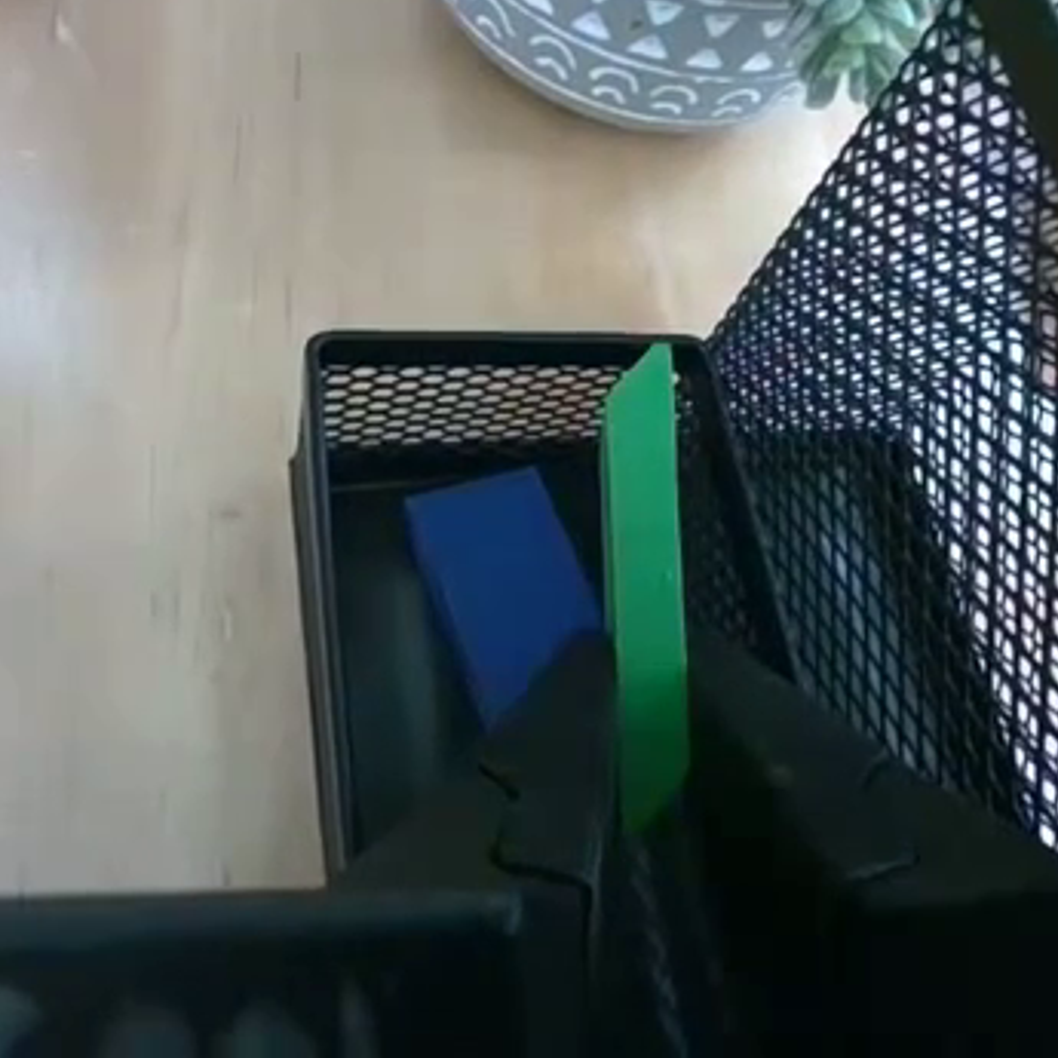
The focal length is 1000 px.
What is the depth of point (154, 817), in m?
0.125
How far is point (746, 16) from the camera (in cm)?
16.0
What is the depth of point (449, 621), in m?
0.138
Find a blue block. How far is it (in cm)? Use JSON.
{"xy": [501, 581], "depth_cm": 13.9}
